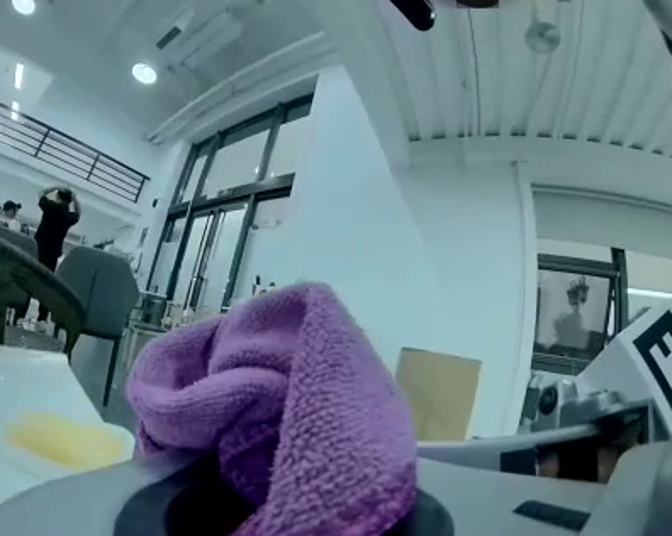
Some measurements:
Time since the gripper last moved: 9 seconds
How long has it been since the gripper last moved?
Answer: It has been 9 seconds since the gripper last moved.
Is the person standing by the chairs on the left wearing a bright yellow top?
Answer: No, the top is dark.
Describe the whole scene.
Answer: A crumpled purple cloth is close to the camera in a bright, high-ceilinged room with pale walls. On the left there are chairs, people in the background, tall dark-framed windows and a railing higher up. On the right there is a brown panel against the wall and another dark-framed window.
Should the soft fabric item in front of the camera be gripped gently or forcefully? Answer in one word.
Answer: Gently
Which one is farther, camera-wise: point (207, 290) or the bunched purple cloth near (275, 406)?
Answer: point (207, 290)
